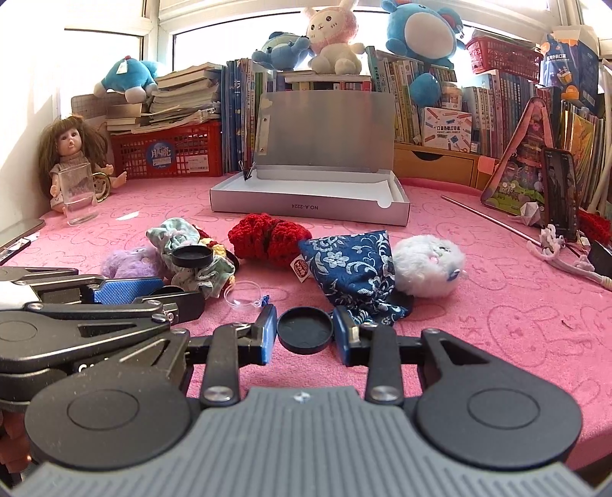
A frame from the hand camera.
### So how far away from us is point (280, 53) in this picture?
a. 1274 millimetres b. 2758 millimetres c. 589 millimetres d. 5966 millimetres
c

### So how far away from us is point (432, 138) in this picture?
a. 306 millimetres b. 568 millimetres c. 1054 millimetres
b

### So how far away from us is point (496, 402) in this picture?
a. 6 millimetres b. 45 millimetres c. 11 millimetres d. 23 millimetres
b

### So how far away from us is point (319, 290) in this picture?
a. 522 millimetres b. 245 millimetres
b

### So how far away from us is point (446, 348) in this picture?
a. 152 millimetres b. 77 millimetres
b

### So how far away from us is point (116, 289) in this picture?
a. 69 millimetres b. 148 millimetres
b

